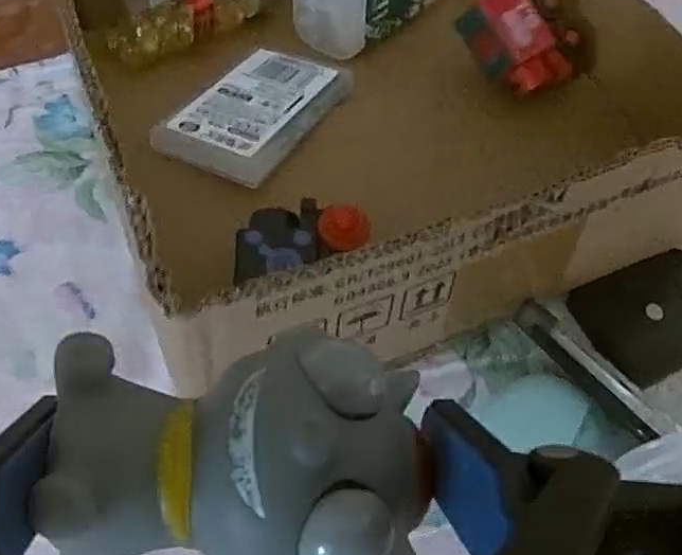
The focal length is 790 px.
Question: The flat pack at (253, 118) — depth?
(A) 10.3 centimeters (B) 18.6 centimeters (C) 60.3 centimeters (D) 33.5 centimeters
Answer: D

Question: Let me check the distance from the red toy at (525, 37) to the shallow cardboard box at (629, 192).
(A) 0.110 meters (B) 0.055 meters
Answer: A

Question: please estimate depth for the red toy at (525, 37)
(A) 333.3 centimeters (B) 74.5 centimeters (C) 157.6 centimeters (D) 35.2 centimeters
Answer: D

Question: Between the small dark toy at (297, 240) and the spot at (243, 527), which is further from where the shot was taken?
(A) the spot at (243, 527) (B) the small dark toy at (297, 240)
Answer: B

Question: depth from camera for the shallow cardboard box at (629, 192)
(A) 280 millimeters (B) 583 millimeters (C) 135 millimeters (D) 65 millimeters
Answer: A

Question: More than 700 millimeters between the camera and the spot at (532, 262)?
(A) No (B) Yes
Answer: A

